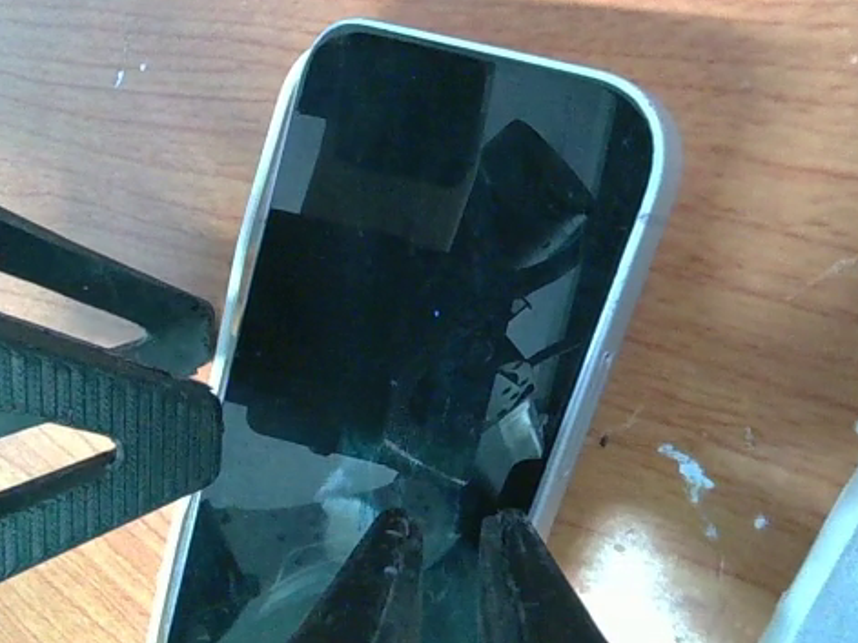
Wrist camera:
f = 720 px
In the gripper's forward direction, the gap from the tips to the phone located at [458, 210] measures 1.2 in.
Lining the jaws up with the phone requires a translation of 0.0 in to the right and 1.4 in up.
